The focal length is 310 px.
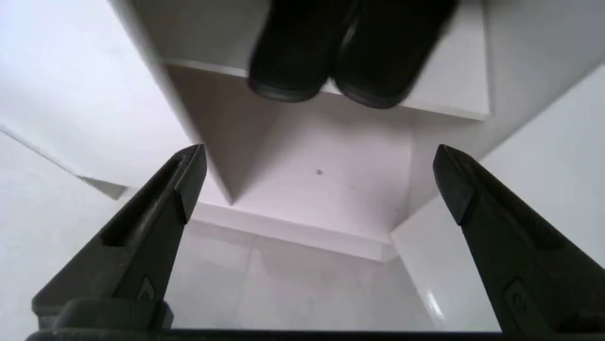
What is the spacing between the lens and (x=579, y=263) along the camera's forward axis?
72 millimetres

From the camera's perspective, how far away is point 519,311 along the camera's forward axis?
80 millimetres

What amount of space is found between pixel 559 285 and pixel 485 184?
0.118ft

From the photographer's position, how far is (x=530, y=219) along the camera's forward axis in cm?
8.2

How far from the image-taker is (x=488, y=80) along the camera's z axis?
26.1 centimetres

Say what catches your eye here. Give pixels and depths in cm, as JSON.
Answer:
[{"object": "black slippers", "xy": [340, 47], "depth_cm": 26.0}]

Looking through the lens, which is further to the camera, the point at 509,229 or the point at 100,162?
the point at 100,162

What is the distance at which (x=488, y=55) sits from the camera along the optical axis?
0.27 metres

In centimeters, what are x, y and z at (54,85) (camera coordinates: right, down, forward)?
(-18.7, -6.4, 23.2)

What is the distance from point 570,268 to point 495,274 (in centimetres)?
2.1

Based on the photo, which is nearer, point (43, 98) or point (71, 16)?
point (71, 16)

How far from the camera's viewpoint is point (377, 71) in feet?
0.82

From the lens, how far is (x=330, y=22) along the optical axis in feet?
0.88

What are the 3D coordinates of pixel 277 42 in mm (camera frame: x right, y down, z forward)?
(-20, -110, 264)

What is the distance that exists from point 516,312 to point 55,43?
26.1 centimetres

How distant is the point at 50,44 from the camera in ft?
0.63

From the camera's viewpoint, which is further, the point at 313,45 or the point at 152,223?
the point at 313,45

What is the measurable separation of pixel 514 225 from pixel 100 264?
0.341 feet
